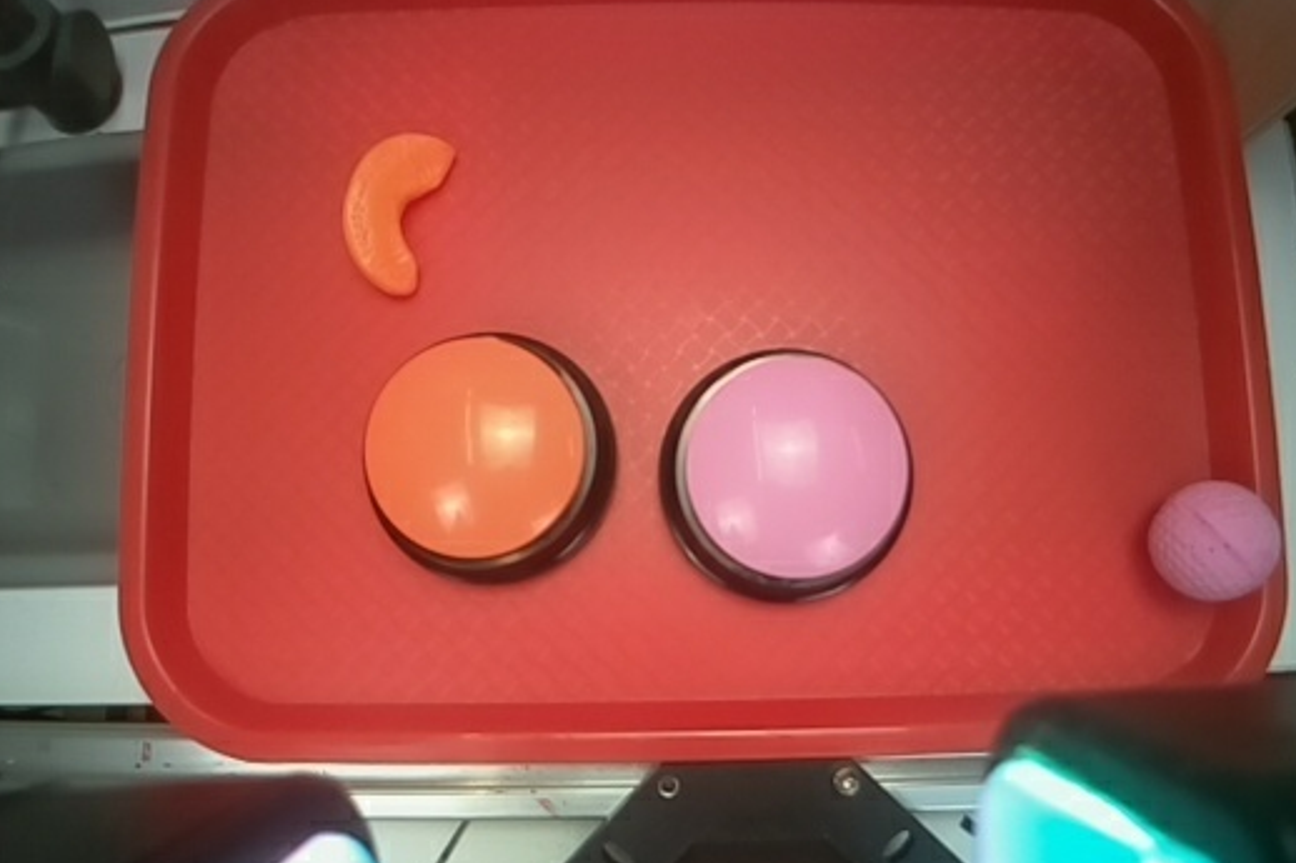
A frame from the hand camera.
Any idea how wide the small pink dimpled ball is (mm)? Answer: Approximately 43mm
For the pink button near (x=789, y=469), is its width over 120mm? Answer: No
the depth at the red tray (mm)? Answer: Approximately 316mm
Compute the depth of the orange button near (x=484, y=454) in camera coordinates. (in mm) Answer: Approximately 266mm
